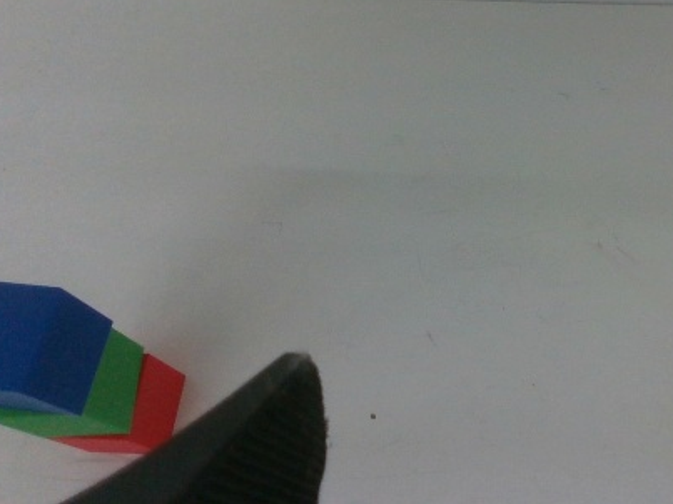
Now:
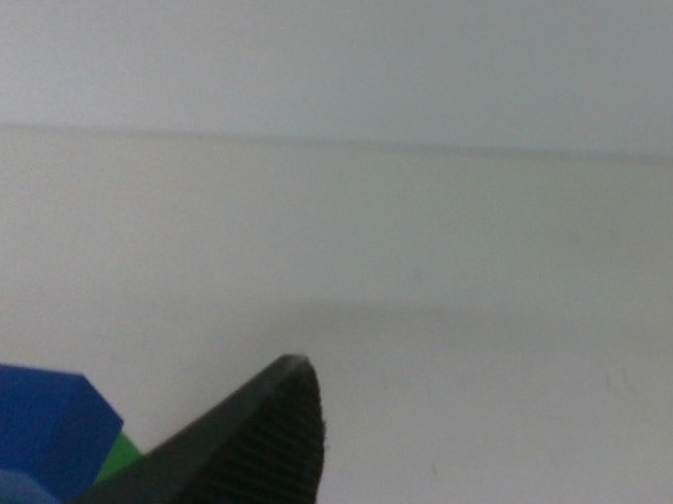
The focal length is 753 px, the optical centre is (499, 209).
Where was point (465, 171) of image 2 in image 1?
[444, 22]
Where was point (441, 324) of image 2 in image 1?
[429, 194]
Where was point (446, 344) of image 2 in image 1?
[435, 215]
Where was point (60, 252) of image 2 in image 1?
[19, 127]
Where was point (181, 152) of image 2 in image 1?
[132, 8]
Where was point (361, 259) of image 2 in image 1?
[340, 125]
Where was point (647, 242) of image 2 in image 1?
[639, 98]
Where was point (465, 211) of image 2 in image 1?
[446, 68]
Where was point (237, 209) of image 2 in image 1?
[202, 72]
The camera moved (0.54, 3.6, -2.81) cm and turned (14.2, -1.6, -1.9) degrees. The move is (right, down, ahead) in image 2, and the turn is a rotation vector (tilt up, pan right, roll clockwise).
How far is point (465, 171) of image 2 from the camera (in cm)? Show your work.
Same point in image 1: (444, 22)
Lens distortion: small
With the camera's turn undone = (444, 22) rotated by (-14.2, 1.6, 1.9) degrees = (470, 211)
Disparity in y = 211 − 171 = 40 px
Pixels from centre = 211 − 209 = 2 px
Depth = (focal length × move down − pixels from centre × move ahead) ÷ disparity = (753 × 3.6 − 2 × (-2.81)) ÷ 40 = (2710.8 − (-5.62)) ÷ 40 = 2716.42 ÷ 40 = 67.9 cm
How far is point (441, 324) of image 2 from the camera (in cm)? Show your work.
Same point in image 1: (429, 194)
Lens distortion: small
With the camera's turn undone = (429, 194) rotated by (-14.2, 1.6, 1.9) degrees = (446, 381)
Disparity in y = 381 − 324 = 57 px
Pixels from centre = 381 − 209 = 172 px
Depth = (focal length × move down − pixels from centre × move ahead) ÷ disparity = (753 × 3.6 − 172 × (-2.81)) ÷ 57 = (2710.8 − (-483.32)) ÷ 57 = 3194.12 ÷ 57 = 56.0 cm
